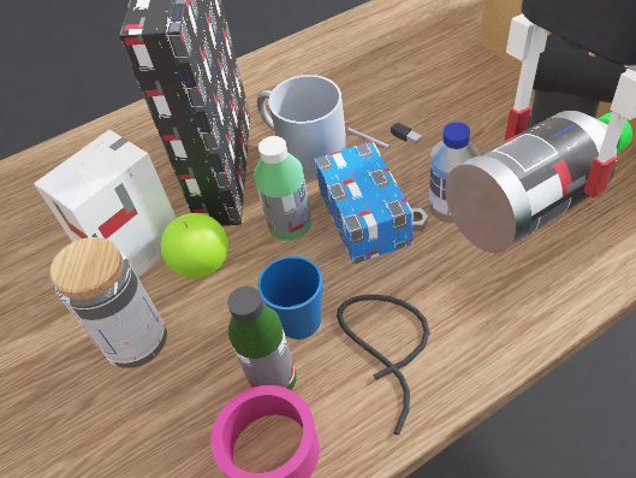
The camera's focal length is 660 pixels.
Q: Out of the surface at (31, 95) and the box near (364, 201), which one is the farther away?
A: Looks like the surface at (31, 95).
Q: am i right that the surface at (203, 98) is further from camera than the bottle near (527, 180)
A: Yes.
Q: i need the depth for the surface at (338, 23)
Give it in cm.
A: I'd say 109.6 cm.
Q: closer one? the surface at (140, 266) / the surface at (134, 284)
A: It looks like the surface at (134, 284) is nearer.
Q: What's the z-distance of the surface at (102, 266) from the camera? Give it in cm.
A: The camera is 63.9 cm from the surface at (102, 266).
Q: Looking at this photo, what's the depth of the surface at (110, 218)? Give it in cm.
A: 73.6 cm, roughly.
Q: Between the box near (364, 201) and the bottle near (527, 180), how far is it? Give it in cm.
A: That's roughly 36.4 cm.
